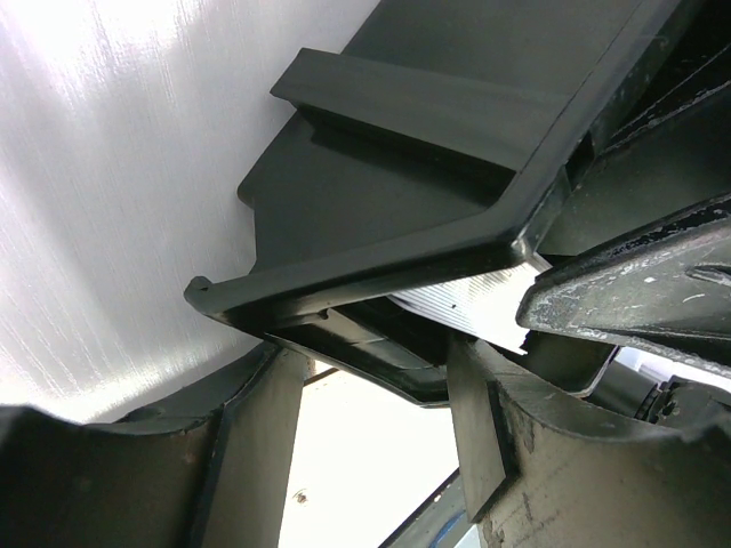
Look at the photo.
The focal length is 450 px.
Query: Quick one: depth of the spot at pixel [652, 99]? Answer in millimeters.
Result: 112 mm
Query: From this vantage point, how far off is the spot at pixel [587, 291]? Answer in millimeters.
Result: 96 mm
Query: Compared with the spot at pixel [513, 223], is the spot at pixel [138, 262] farther from the camera?
Result: yes
Query: Which is nearer in depth, the spot at pixel [667, 319] or the spot at pixel [404, 434]?
Result: the spot at pixel [667, 319]
Query: Looking at this photo, what's the depth of the spot at pixel [17, 281]? Answer in millimeters.
Result: 93 mm
